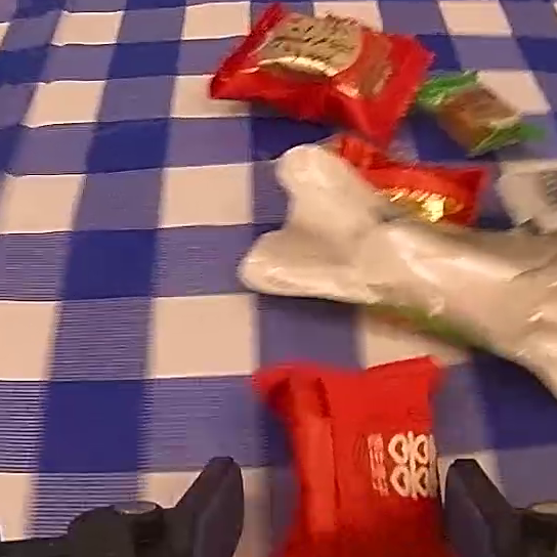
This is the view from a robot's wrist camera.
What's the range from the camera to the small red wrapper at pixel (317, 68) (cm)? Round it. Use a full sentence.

Seen from the camera, the small red wrapper at pixel (317, 68) lies at a depth of 25 cm.

